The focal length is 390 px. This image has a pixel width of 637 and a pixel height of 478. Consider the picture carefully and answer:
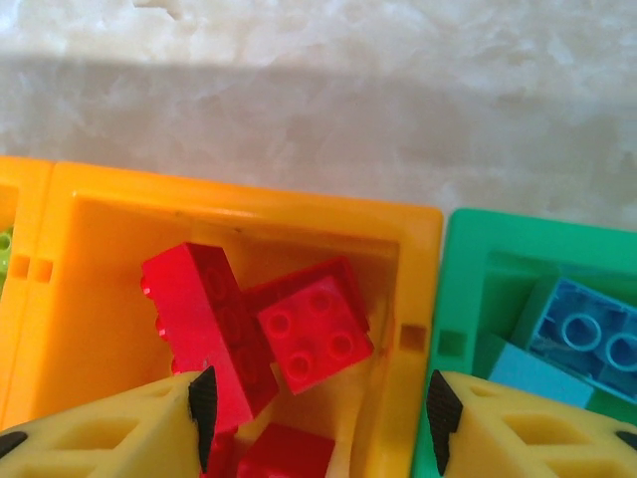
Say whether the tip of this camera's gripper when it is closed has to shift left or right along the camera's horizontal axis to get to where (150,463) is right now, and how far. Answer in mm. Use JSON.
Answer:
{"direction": "left", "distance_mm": 27}

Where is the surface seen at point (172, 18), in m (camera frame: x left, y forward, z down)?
(0.078, 0.208, -0.121)

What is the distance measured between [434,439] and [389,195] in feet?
0.377

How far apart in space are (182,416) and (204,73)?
180 millimetres

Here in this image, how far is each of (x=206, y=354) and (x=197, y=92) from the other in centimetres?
13.8

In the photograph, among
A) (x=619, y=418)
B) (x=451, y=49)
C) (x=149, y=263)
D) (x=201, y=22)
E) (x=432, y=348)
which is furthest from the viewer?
(x=201, y=22)

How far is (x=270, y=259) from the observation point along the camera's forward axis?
18.6 cm

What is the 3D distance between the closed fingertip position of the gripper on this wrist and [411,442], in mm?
28

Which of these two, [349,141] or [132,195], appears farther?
[349,141]

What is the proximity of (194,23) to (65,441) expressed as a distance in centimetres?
20.7

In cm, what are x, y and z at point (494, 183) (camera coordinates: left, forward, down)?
(-7.9, 17.5, -2.7)

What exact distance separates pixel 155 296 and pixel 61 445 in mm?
77

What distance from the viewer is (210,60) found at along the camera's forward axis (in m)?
0.202

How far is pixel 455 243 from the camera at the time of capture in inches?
3.97

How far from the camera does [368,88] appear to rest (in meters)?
0.188

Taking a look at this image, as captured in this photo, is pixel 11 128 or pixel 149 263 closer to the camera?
pixel 149 263

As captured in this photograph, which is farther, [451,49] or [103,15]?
[103,15]

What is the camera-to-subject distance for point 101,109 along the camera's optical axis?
0.693 feet

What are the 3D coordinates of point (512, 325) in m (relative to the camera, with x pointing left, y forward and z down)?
(-0.082, 0.165, 0.035)

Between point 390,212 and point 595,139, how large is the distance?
126 mm

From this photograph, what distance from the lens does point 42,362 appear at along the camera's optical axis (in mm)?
117

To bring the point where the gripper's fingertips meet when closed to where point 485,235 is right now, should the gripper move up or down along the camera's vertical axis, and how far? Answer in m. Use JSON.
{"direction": "up", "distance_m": 0.037}

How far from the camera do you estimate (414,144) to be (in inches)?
7.17

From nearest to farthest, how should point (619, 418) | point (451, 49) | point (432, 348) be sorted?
point (432, 348), point (619, 418), point (451, 49)

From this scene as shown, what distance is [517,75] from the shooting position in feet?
0.580

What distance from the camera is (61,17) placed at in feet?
0.720

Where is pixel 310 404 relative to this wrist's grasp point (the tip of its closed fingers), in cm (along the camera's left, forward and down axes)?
(0.5, 8.4, 3.8)
